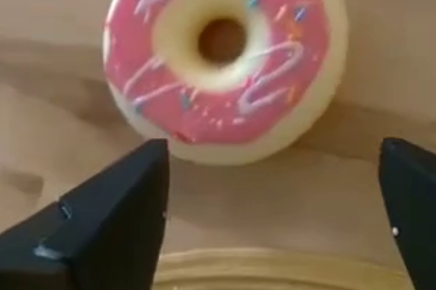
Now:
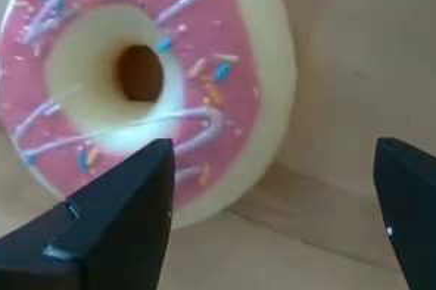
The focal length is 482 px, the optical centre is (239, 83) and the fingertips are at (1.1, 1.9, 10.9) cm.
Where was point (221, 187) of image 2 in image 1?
[306, 104]
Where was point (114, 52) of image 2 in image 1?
[202, 23]
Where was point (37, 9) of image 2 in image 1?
out of view
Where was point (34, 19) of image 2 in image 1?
out of view
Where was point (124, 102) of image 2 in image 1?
[209, 61]
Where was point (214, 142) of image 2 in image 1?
[297, 68]
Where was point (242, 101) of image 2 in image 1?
[316, 35]
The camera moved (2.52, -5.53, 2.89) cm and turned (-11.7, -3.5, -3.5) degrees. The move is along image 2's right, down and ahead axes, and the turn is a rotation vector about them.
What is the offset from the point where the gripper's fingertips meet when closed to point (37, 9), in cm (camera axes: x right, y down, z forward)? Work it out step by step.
Match in image 1: out of view, so can't triangulate
Depth by eye ≈ 12.5 cm
Right of the camera = (x - centre x) · depth / focal length = (37 - 239) · 12.5 / 482 = -5.2 cm
Down from the camera = (y - centre y) · depth / focal length = (9 - 83) · 12.5 / 482 = -1.9 cm
From the fingertips = (right, down, depth) - fingertips = (-5.2, -1.9, 12.5) - (1.1, 1.9, 10.9) = (-6.3, -3.8, 1.6) cm
Would closing now pinch that exact spot? no
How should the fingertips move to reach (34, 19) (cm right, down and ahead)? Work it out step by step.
Match in image 1: out of view, so can't triangulate
Depth by eye ≈ 12.5 cm
Right of the camera = (x - centre x) · depth / focal length = (34 - 239) · 12.5 / 482 = -5.3 cm
Down from the camera = (y - centre y) · depth / focal length = (19 - 83) · 12.5 / 482 = -1.7 cm
From the fingertips = (right, down, depth) - fingertips = (-5.3, -1.7, 12.5) - (1.1, 1.9, 10.9) = (-6.4, -3.6, 1.6) cm
Would closing now pinch that exact spot? no
